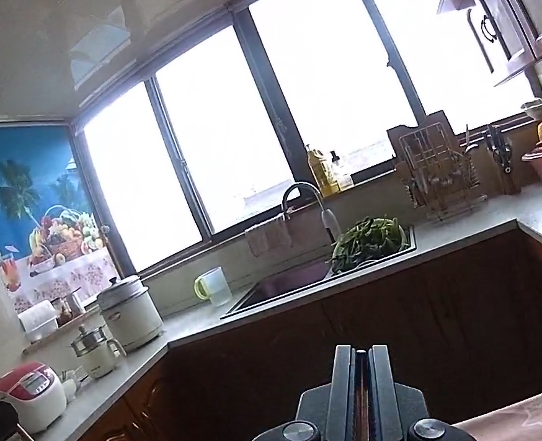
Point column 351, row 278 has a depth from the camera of 1.22 m.
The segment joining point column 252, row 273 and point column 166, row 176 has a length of 0.83 m.
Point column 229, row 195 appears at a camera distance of 2.16 m.
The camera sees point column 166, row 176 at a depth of 2.26 m.
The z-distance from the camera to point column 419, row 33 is 1.69 m.
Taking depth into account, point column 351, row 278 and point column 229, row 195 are 1.11 m apart.
